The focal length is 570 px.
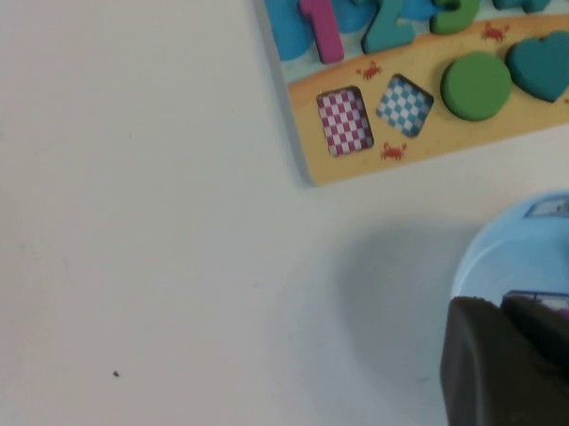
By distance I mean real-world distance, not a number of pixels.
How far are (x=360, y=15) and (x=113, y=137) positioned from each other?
0.508ft

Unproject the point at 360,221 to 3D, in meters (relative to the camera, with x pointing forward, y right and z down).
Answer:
(0.313, 0.042, 0.005)

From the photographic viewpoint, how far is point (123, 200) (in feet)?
1.031

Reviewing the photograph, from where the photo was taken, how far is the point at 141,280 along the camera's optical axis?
0.308m

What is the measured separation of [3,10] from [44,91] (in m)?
0.056

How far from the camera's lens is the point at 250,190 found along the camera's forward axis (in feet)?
1.035

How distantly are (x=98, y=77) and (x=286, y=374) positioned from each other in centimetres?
19.5

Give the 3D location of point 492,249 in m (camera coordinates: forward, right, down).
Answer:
(0.308, 0.111, 0.020)

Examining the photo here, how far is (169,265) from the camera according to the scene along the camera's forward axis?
30.9 cm

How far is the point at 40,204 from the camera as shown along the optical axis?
1.030 feet

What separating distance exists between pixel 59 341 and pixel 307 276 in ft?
0.443

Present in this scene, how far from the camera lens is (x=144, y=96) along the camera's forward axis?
0.324 metres

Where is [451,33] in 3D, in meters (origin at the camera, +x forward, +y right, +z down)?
(0.324, 0.094, -0.101)

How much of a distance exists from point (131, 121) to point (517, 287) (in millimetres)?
228

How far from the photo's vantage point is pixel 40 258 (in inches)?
12.19

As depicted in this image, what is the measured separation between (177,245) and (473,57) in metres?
0.191

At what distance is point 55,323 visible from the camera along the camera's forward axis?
0.304 metres

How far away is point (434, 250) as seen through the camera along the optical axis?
1.018 ft
